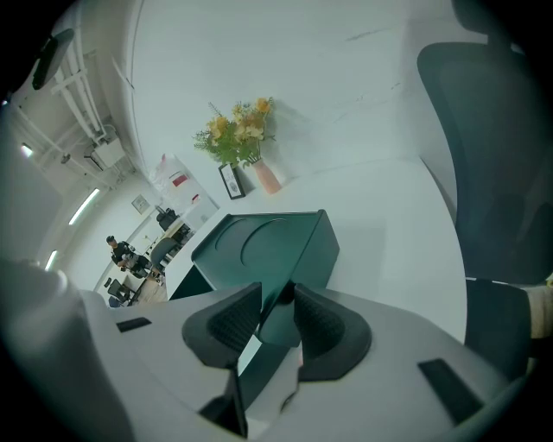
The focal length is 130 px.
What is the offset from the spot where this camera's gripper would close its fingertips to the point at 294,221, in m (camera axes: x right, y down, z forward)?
(0.028, -0.050, 0.046)

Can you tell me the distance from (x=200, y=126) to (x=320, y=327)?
32.15 inches

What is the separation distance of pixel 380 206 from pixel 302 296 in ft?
0.700

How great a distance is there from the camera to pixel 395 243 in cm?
14.2

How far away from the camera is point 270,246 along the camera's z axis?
0.145 meters

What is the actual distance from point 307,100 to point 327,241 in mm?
365

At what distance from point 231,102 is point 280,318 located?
59.9 cm

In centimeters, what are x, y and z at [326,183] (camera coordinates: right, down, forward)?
(13.8, -9.8, 34.5)

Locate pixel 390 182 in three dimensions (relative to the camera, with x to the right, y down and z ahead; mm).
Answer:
(238, -75, 216)

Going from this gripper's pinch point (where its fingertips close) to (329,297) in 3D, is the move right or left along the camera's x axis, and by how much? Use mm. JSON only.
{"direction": "right", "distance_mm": 42}

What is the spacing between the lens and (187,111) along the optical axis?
1.575 feet

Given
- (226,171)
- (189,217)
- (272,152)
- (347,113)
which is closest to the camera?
(347,113)

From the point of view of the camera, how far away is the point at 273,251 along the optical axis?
139mm

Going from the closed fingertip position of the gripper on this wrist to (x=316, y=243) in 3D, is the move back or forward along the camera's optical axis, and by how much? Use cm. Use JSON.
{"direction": "forward", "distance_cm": 2.1}

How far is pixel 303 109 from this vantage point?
29.5 cm

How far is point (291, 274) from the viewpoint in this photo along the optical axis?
0.355 feet

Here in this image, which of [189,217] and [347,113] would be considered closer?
[347,113]

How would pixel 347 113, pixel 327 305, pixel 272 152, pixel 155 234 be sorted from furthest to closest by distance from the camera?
pixel 155 234 → pixel 272 152 → pixel 347 113 → pixel 327 305

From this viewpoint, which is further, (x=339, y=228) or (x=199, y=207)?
(x=199, y=207)

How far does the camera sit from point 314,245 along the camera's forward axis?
0.126 meters

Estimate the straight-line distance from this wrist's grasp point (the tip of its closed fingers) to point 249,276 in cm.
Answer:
3.5

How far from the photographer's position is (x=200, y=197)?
1092mm

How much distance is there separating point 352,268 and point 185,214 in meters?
1.254

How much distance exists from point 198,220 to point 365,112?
1246 mm

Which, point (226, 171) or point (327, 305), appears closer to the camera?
point (327, 305)

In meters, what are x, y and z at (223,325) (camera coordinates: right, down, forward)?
(-0.029, 0.059, 0.057)

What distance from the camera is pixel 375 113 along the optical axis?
0.693ft
